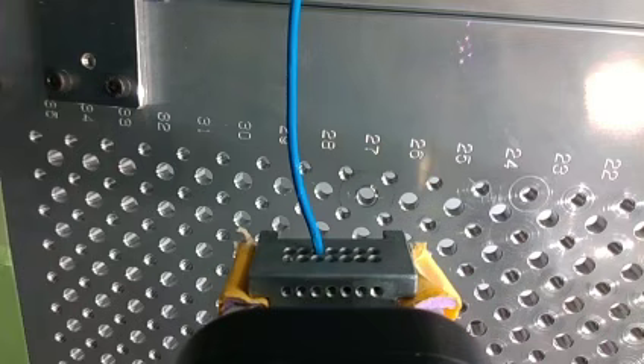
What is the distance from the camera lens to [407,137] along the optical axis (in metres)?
0.202

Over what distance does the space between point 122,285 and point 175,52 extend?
0.428ft

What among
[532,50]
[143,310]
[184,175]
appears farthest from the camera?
[143,310]

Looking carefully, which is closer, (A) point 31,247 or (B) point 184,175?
(B) point 184,175

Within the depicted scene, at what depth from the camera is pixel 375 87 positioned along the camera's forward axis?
0.198m

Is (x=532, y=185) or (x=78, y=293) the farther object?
(x=78, y=293)

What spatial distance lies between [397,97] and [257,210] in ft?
0.281

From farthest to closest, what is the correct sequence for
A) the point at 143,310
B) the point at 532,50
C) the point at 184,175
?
the point at 143,310 > the point at 184,175 > the point at 532,50

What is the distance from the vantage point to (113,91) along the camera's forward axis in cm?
21.3

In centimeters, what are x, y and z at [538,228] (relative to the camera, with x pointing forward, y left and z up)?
(20.4, -9.5, -1.5)

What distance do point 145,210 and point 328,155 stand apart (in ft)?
0.331

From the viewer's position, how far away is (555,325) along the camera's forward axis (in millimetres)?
217

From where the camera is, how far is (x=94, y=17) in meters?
0.206

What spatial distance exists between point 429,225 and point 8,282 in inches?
9.48

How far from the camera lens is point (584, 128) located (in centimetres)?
18.9

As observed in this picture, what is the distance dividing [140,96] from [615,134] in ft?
0.680

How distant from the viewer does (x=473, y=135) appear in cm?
19.7

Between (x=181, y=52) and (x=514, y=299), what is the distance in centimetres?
19.2

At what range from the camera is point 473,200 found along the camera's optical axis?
20.6cm

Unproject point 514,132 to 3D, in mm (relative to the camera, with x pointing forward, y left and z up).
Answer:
(194, -80, 26)

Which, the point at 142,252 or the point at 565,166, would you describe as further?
the point at 142,252

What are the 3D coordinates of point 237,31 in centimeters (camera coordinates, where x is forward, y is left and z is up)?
(20.1, 3.8, 7.2)

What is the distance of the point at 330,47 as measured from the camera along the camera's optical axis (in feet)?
0.645
